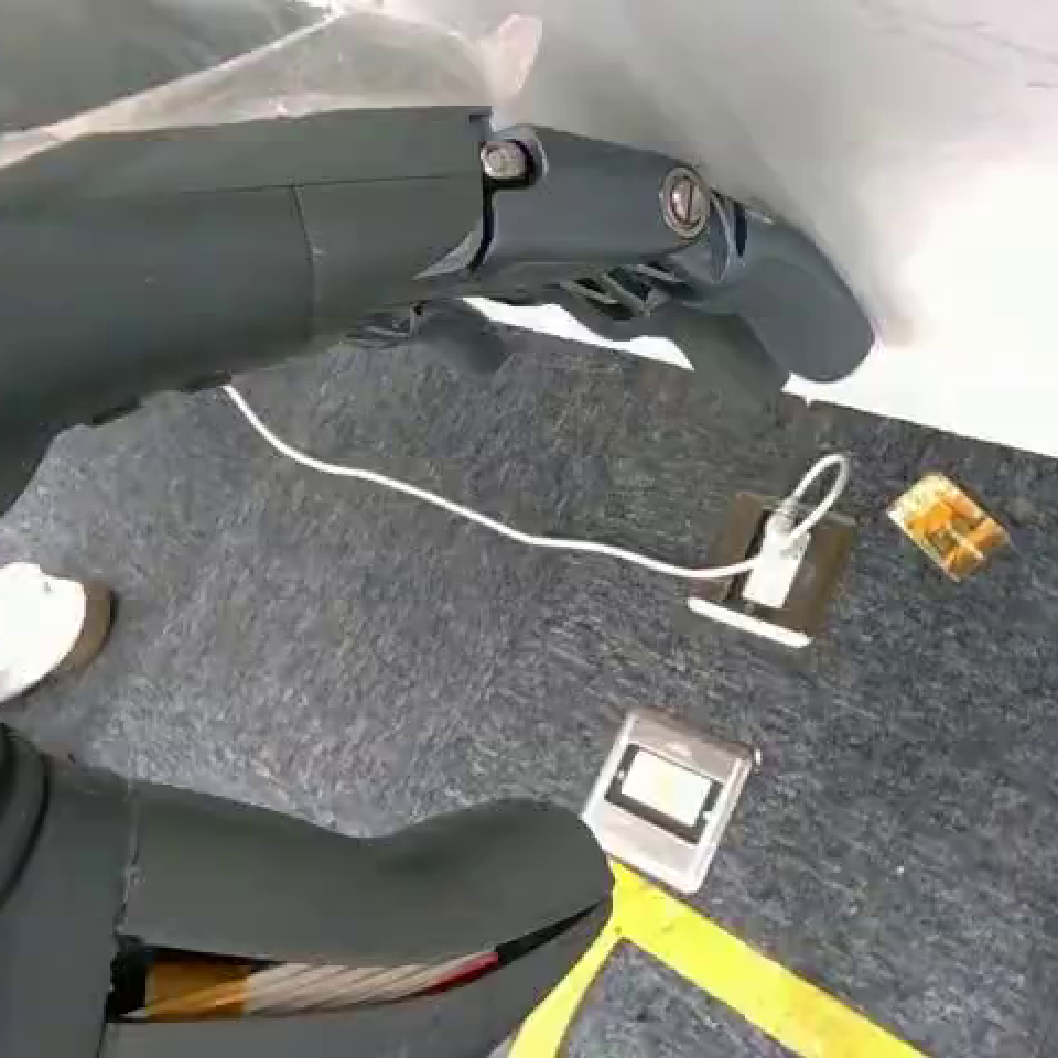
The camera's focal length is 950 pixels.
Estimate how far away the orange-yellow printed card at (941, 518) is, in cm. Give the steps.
Physical size ≈ 6.8 cm
Edges: (910, 487), (984, 560)
Size in pixels = sqrt((984 - 910)^2 + (560 - 487)^2) = 104 px
Depth = focal length * physical size / size in pixels = 950 * 6.8 / 104 = 62.1 cm
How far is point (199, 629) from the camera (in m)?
0.88
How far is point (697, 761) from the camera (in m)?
0.62
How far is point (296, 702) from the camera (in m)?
0.79
